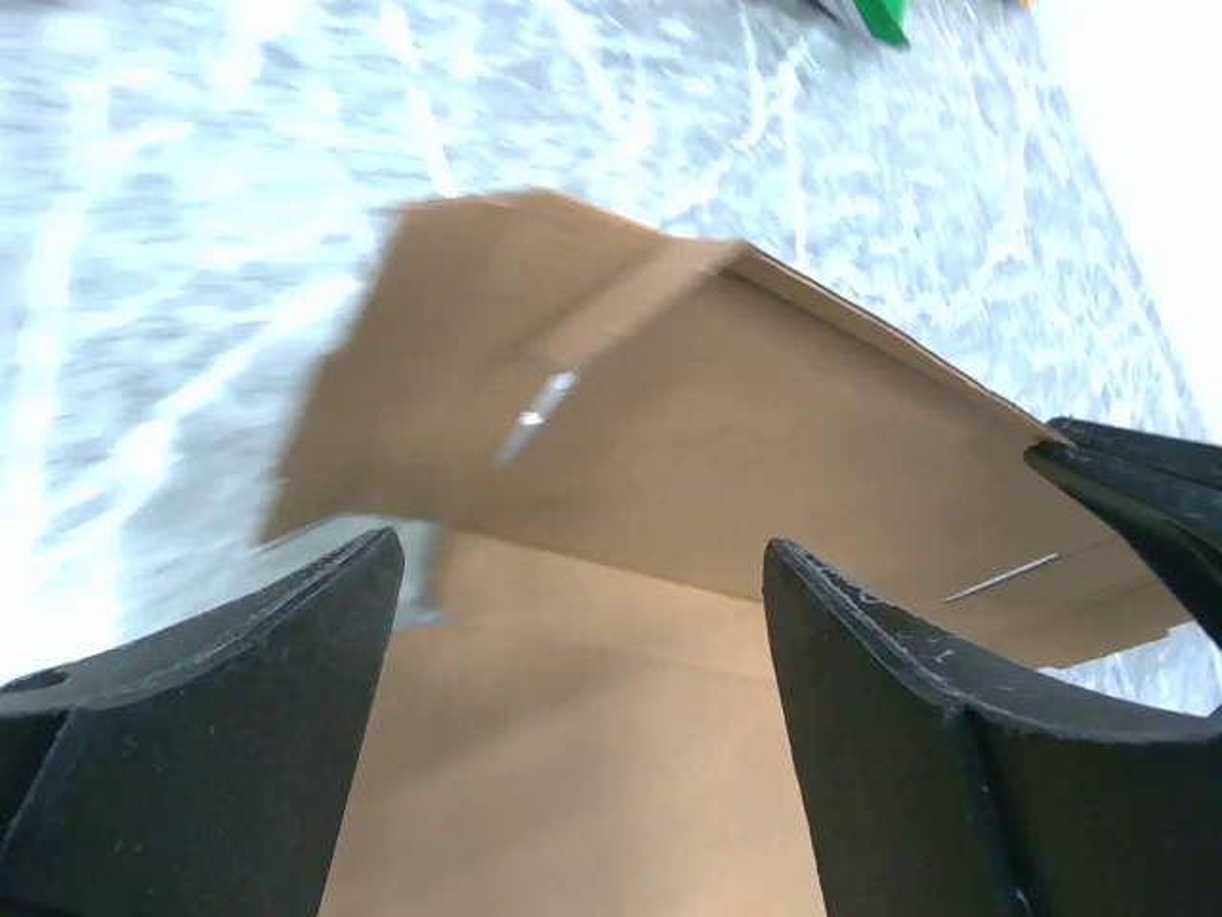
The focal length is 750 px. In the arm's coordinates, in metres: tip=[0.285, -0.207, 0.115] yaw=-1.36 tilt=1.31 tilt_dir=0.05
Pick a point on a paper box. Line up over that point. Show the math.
Paper box: at (579, 753)
Where the gripper would land: (419, 624)
Gap right in the picture ~ 0.059 m
Gap up in the picture ~ -0.037 m
Picture right, in the arm's axes = (cos(yaw), sin(yaw)) = (cos(-1.36), sin(-1.36)) = (0.209, -0.978)
Picture up, in the arm's axes = (-sin(yaw), cos(yaw)) = (0.978, 0.209)
Move = gap right * picture right + gap up * picture up = 0.059 * (0.209, -0.978) + (-0.037) * (0.978, 0.209) = (-0.024, -0.065) m
Goal = tip + move = (0.285, -0.207) + (-0.024, -0.065) = (0.261, -0.272) m
Distance to move = sqrt((-0.024)**2 + (-0.065)**2) = 0.069 m
Lined up already (within 0.02 m)? 0.069 >= 0.02, so no
